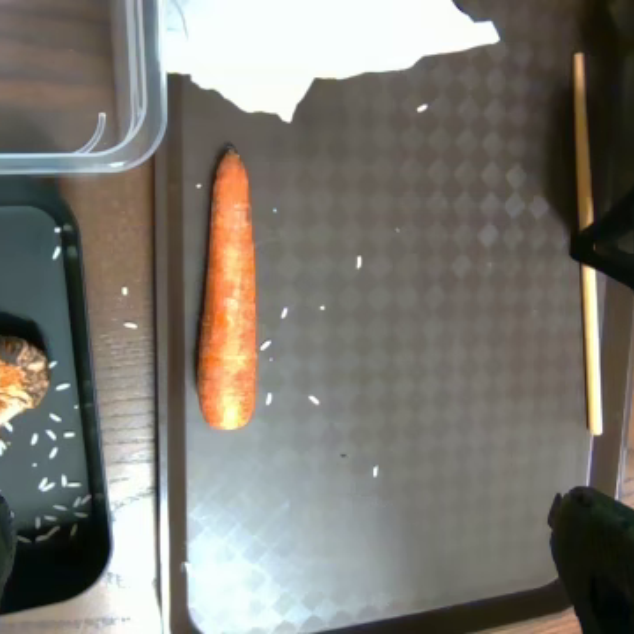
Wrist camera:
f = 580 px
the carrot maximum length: 14 cm
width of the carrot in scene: 2 cm
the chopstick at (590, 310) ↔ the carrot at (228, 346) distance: 24 cm
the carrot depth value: 28 cm
